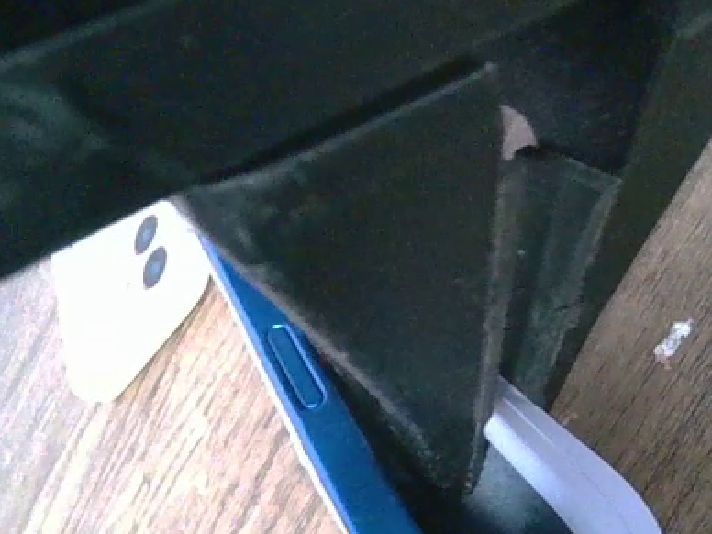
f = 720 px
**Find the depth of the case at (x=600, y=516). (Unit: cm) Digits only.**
7.5

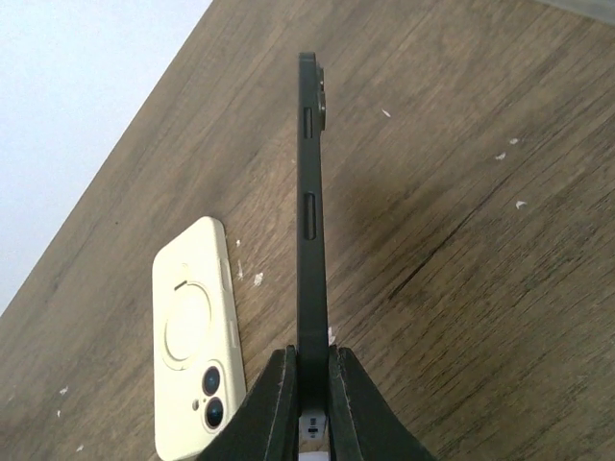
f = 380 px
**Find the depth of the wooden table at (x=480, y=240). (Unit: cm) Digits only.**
16.2

